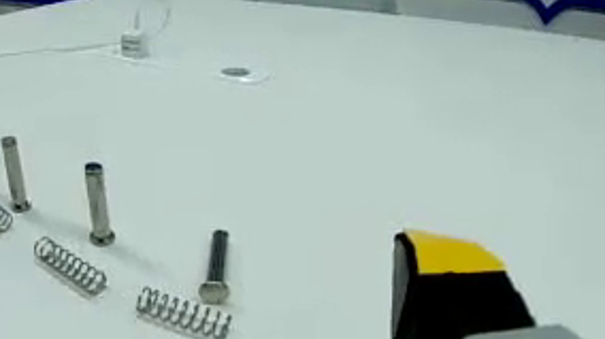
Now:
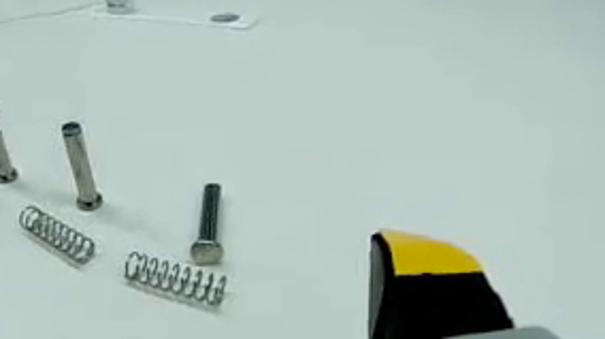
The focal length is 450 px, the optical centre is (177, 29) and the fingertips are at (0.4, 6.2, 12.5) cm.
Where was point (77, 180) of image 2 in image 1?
[93, 216]
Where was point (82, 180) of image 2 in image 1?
[97, 216]
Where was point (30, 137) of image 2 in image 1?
[45, 170]
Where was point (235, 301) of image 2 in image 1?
out of view
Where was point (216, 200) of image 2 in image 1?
[224, 245]
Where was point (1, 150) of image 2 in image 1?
[18, 180]
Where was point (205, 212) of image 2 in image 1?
[213, 255]
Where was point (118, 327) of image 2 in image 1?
out of view
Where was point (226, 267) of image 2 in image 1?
[233, 307]
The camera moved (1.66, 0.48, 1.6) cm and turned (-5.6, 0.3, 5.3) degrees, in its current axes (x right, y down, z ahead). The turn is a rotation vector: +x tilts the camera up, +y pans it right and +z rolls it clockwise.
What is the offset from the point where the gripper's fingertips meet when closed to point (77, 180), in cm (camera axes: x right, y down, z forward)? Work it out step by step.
Match in image 1: (93, 216)
Lens distortion: large, but it has little effect on this depth
Corrected for the turn = (93, 216) rotated by (5.6, -0.3, -5.3) degrees = (109, 173)
Shift in x = 109 - 77 = 32 px
Pixels from centre = 109 - 177 = -68 px
Depth = (focal length * move right - pixels from centre * move ahead) / shift = (450 * 1.66 - (-68) * 1.6) / 32 = (747 - (-108.8)) / 32 = 855.8 / 32 = 26.7 cm
Right of the camera ~ -6.3 cm
Down from the camera ~ 9.5 cm
Offset = (right, down, depth) - fingertips = (-6.3, 9.5, 26.7) - (0.4, 6.2, 12.5) = (-6.7, 3.3, 14.2) cm
Between the fingers? no
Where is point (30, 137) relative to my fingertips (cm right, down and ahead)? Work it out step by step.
Match in image 1: (45, 170)
Lens distortion: large, but it has little effect on this depth
Corrected for the turn = (45, 170) rotated by (5.6, -0.3, -5.3) degrees = (57, 134)
Shift in x = 57 - 30 = 27 px
Pixels from centre = 57 - 177 = -120 px
Depth = (focal length * move right - pixels from centre * move ahead) / shift = (450 * 1.66 - (-120) * 1.6) / 27 = (747 - (-192)) / 27 = 939 / 27 = 34.8 cm
Right of the camera ~ -12.0 cm
Down from the camera ~ 8.8 cm
Offset = (right, down, depth) - fingertips = (-12.0, 8.8, 34.8) - (0.4, 6.2, 12.5) = (-12.4, 2.6, 22.3) cm
Between the fingers? no
